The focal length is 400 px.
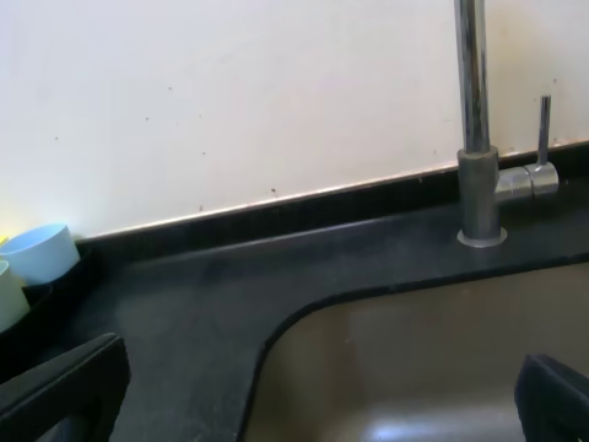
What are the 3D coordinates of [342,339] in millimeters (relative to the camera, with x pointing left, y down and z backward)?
(-48, 114, -385)

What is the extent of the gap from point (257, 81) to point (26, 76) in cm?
26.5

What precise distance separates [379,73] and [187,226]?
0.975ft

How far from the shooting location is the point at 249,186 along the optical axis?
0.502 m

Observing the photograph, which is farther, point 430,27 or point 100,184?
point 100,184

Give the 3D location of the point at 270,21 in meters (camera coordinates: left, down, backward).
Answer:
(0.024, -0.209, -0.424)

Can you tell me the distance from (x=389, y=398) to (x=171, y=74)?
425 millimetres

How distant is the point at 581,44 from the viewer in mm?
403

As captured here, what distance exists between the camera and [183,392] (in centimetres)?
32.8

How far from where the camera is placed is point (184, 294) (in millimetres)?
462

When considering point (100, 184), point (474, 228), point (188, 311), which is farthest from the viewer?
point (100, 184)

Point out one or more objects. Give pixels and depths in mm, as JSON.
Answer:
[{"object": "tap", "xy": [471, 123], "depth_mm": 349}]

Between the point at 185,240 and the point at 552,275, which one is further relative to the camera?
the point at 185,240

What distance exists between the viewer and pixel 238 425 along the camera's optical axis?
27.8 centimetres

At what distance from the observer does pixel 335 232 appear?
1.595ft

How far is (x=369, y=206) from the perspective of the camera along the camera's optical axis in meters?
0.479

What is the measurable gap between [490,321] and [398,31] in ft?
1.005

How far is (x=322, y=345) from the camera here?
0.380 metres
